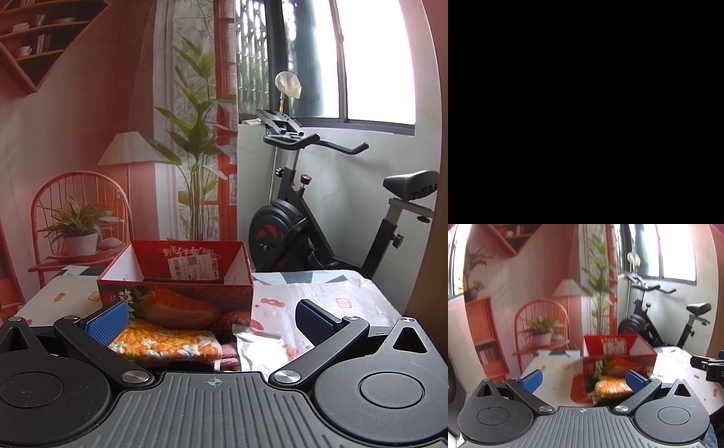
Input: i need the depth for the red mat located at column 579, row 389
Use a full sentence.
Output: The depth of the red mat located at column 579, row 389 is 19.2 inches.
Input: Please determine how far apart point column 619, row 291 and the red mat located at column 579, row 389 are. Use a full sentence.
Output: Between point column 619, row 291 and the red mat located at column 579, row 389, the distance is 54.7 inches.
Input: I'm trying to figure out if the red strawberry-print cardboard box located at column 619, row 360 or the folded orange floral cloth located at column 611, row 386 is closer to the camera. Which? Use a full sentence.
Output: Between the folded orange floral cloth located at column 611, row 386 and the red strawberry-print cardboard box located at column 619, row 360, the nearer to the camera turns out to be the folded orange floral cloth.
Input: What's the depth to point column 619, row 291? Use a full sentence.
Output: Point column 619, row 291 appears at a camera distance of 59.5 inches.
Input: Give the depth of point column 579, row 346 relative to the camera. Tell me briefly.
Output: The scene depth at point column 579, row 346 is 43.9 inches.
